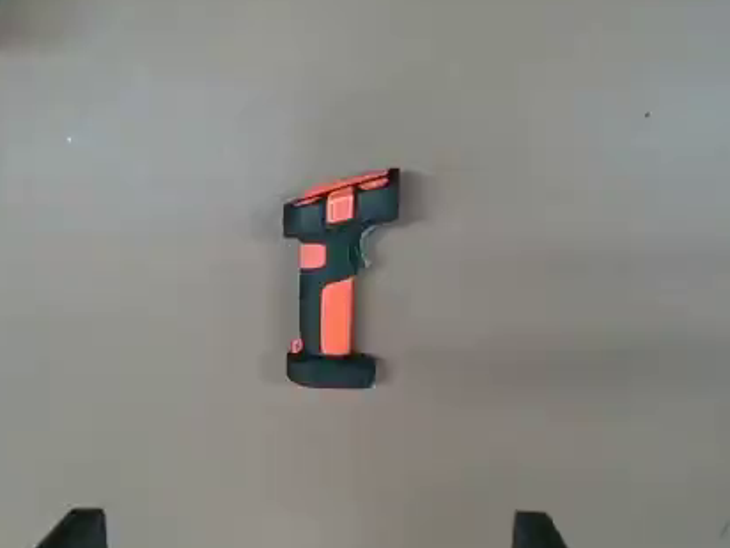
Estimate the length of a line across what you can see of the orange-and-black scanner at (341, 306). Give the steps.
Actual size ≈ 17.8 cm
Edge pixels: (341, 180), (341, 387)
Apparent size = 387 - 180 = 207 px
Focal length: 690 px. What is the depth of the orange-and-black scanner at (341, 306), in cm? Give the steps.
Depth = focal length · actual size / apparent size = 690 · 17.8 / 207 = 59.3 cm
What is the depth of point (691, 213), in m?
0.60
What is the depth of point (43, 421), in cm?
64.9
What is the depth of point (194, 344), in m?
0.64
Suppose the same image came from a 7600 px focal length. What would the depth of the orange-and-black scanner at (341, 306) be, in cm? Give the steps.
Depth = focal length · actual size / apparent size = 7600 · 17.8 / 207 = 653.5 cm
